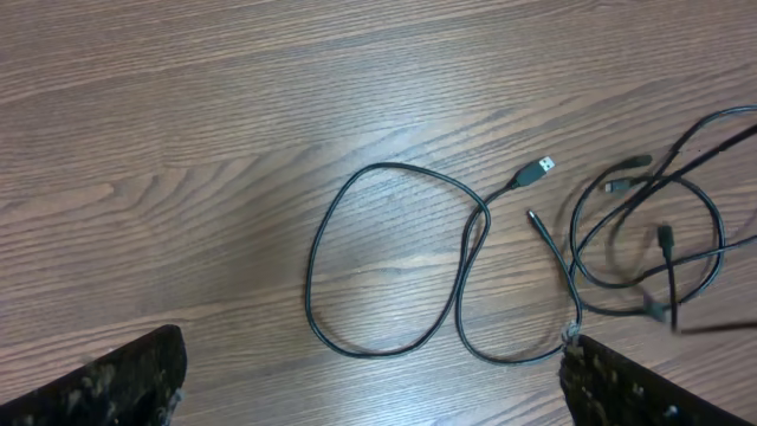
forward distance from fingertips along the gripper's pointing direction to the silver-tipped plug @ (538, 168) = 274 mm
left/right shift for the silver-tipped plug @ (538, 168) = Right by 150 mm
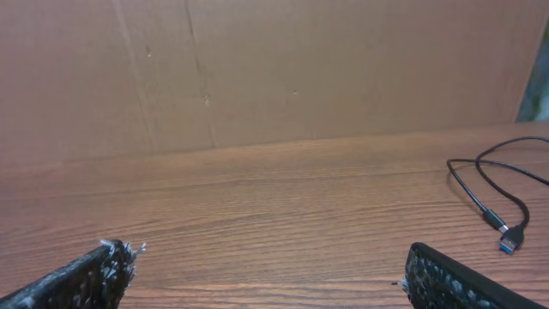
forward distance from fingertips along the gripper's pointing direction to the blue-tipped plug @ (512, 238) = 168 mm
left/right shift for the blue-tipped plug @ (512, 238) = Right by 265 mm
